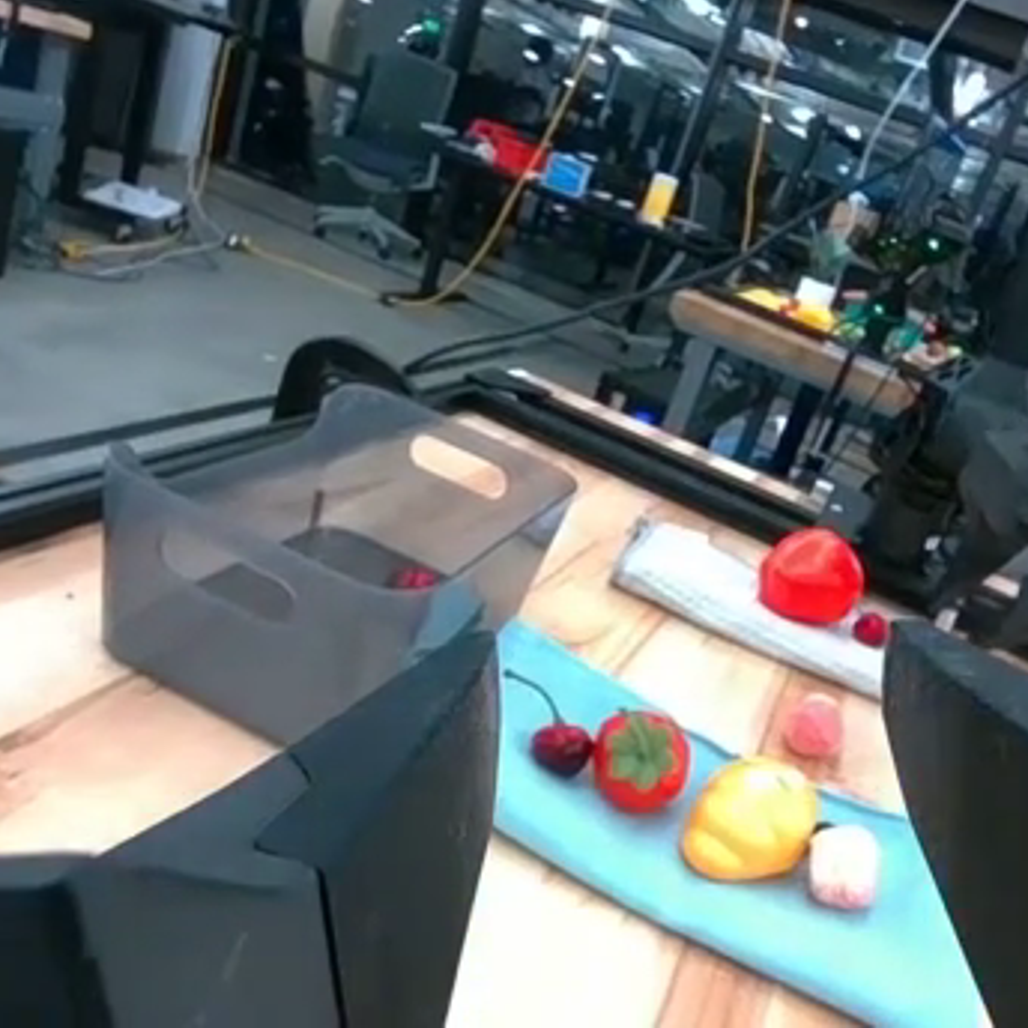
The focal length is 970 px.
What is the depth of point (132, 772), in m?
0.327
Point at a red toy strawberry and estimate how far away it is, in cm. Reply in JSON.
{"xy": [638, 742], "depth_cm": 37.7}
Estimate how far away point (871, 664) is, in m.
0.575
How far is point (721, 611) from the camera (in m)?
0.579
